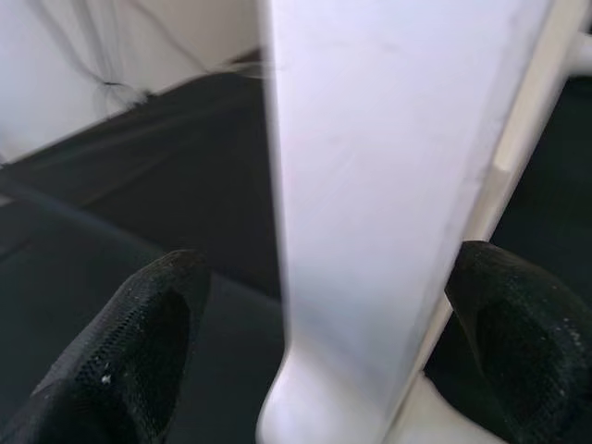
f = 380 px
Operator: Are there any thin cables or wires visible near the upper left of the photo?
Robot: Yes, against the pale background.
Operator: How far is the point located at (370, 204) from where the picture was taken?
Robot: 73 mm
Operator: Along the viewing direction, how far away is point (152, 204)?
Robot: 361 mm
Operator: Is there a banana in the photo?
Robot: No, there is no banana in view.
Operator: Can you tell me which is farther away, point (143, 283) or point (35, 206)?
Robot: point (35, 206)
Operator: Is it more than 130 mm from the camera to point (304, 123)?
Robot: nope
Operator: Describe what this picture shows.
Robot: A blurry close-up shows a tall white object between two dark, textured gripper fingers, with a black surface behind it and thin cables near a pale wall.
